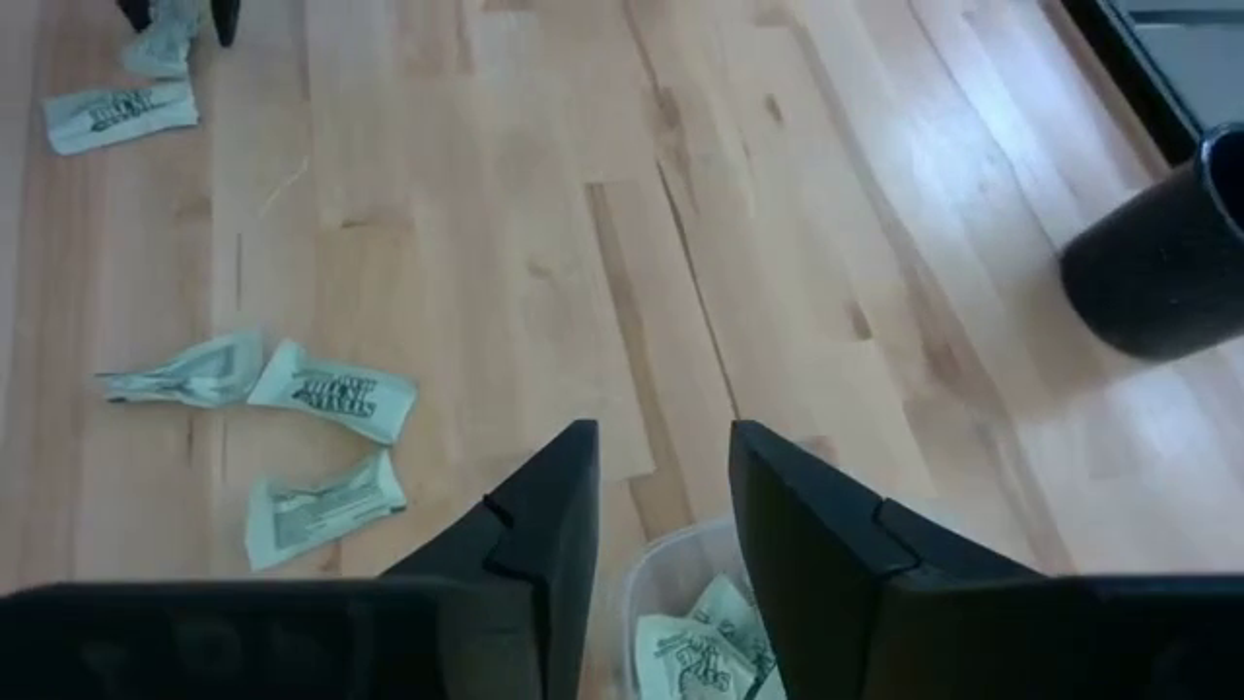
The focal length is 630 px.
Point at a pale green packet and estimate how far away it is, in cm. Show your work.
Pixel: (360, 397)
Opposite edges: (265, 370), (405, 417)
Apparent span = √((405 − 265)² + (417 − 370)²) = 148 px
Real span ≈ 6.0 cm
Depth = focal length × real span / apparent span = 630 × 6.0 / 148 = 25.5 cm
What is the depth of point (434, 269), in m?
0.30
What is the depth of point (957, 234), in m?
0.36
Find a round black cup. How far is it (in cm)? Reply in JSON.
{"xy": [1151, 265], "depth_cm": 31.6}
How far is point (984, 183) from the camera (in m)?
0.39
